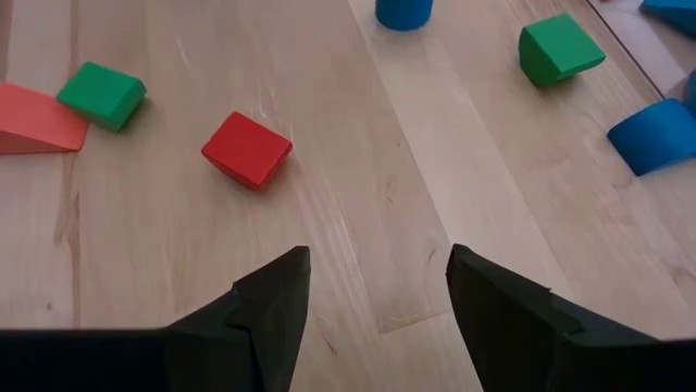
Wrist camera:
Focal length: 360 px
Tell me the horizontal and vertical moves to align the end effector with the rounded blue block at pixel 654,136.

5.7 inches to the right / 0.9 inches up.

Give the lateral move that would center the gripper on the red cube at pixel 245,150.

2.6 inches to the left.

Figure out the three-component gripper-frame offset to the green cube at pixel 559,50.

4.2 inches to the right / 2.5 inches up / 4.7 inches forward.

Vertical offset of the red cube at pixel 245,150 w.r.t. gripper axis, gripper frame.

0.6 inches up.

